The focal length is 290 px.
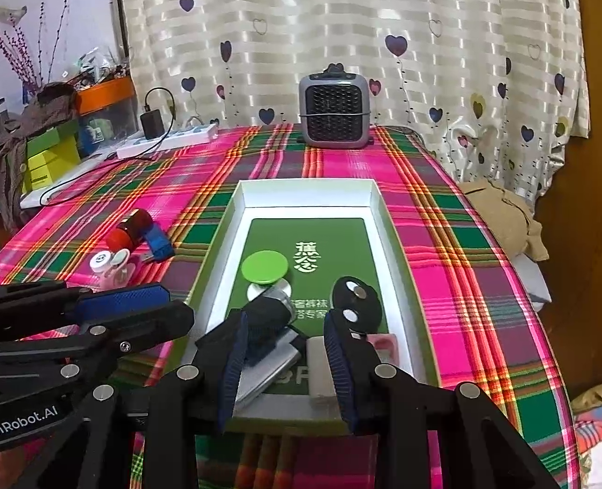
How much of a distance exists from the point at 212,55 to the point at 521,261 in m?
1.008

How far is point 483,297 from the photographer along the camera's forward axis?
0.655ft

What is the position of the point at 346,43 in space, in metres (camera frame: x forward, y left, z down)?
(0.603, -0.126, -0.519)

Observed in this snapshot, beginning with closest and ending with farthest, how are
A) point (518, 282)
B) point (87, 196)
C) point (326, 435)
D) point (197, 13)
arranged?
point (326, 435), point (518, 282), point (87, 196), point (197, 13)

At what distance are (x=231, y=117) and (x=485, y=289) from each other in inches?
30.67

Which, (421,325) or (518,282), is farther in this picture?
(518,282)

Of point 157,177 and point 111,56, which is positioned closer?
point 157,177

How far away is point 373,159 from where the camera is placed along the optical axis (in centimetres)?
43.6

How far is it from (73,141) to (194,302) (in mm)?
797

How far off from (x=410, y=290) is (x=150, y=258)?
233 mm

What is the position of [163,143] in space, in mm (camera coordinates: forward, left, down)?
(565, 309, -230)

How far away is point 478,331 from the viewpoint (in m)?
0.176

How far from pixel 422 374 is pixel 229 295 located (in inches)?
6.02

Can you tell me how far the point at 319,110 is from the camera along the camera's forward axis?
436 mm

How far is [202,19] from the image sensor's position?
0.605 m

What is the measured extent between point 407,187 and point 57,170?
832mm

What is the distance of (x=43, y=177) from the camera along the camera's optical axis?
52.3cm

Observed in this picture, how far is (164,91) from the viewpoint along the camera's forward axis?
2.358 feet

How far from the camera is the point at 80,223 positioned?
34.2cm

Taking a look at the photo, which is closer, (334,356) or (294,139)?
(334,356)

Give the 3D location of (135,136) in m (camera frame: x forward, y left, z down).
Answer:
(0.796, 0.550, -0.368)

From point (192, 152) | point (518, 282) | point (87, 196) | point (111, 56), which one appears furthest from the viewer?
point (111, 56)

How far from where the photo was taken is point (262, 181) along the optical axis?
0.983 ft
